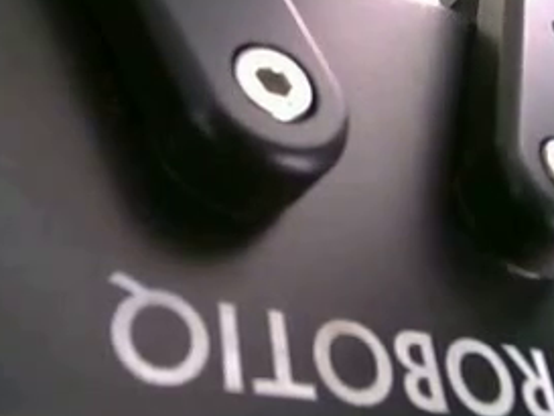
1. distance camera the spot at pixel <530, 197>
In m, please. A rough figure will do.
Relative to the camera, the spot at pixel <530, 197> sits at a depth of 0.08 m.
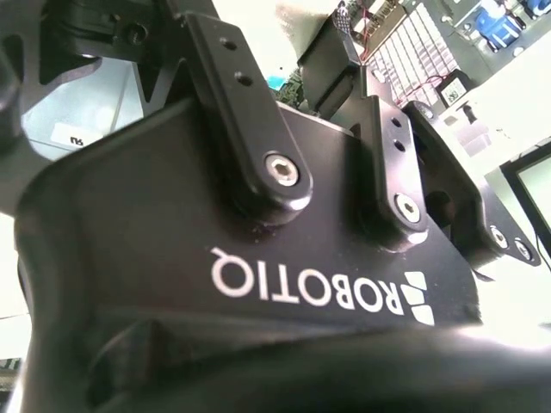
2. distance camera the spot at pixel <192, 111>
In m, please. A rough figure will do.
Relative to the camera, the spot at pixel <192, 111> sits at a depth of 0.08 m.
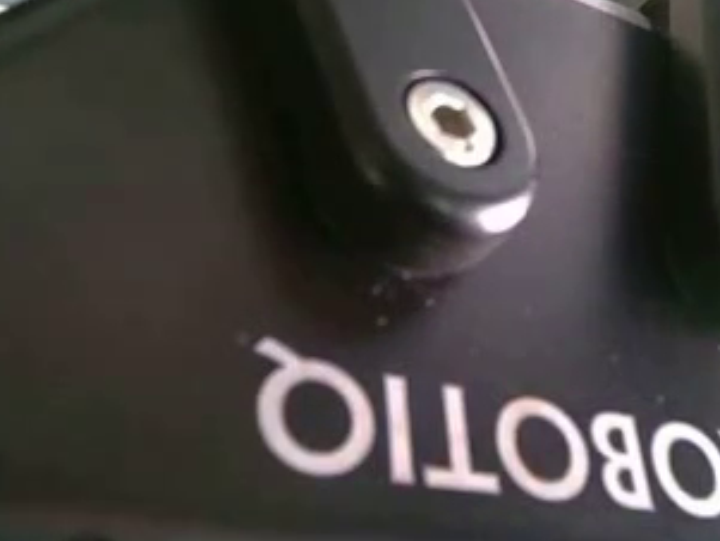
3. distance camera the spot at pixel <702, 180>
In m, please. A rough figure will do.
Relative to the camera, the spot at pixel <702, 180> sits at a depth of 0.09 m.
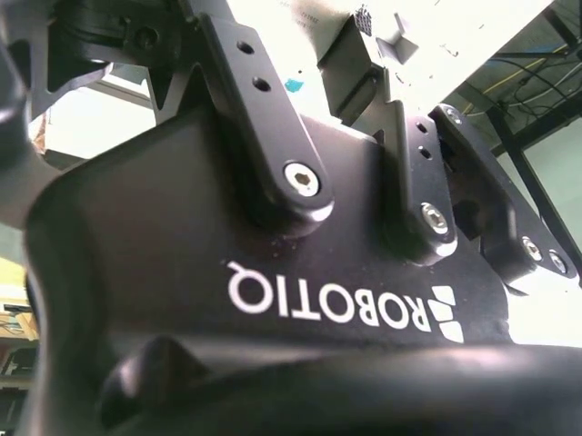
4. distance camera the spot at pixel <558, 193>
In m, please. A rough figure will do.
Relative to the camera, the spot at pixel <558, 193> sits at a depth of 1.67 m.
